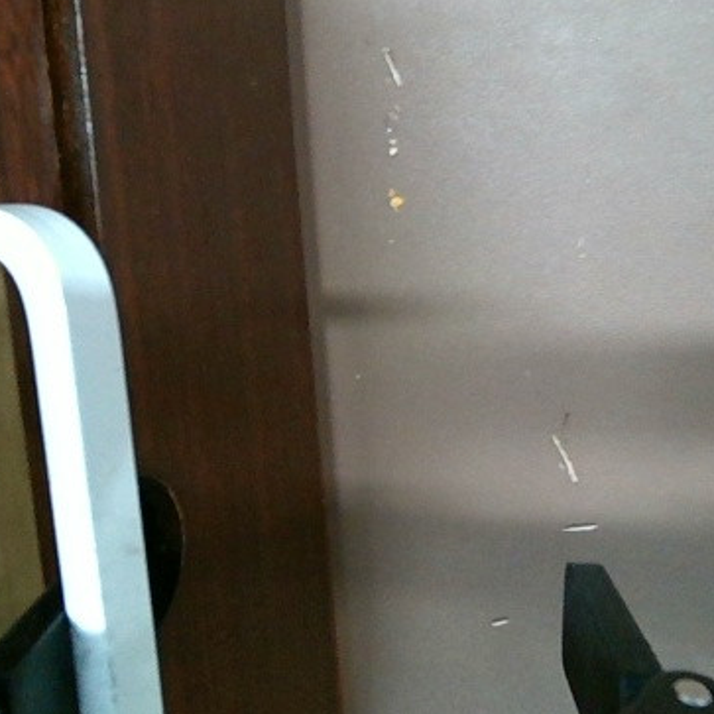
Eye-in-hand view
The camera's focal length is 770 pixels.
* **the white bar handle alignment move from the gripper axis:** left: 42 mm and up: 72 mm
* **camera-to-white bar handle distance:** 117 mm
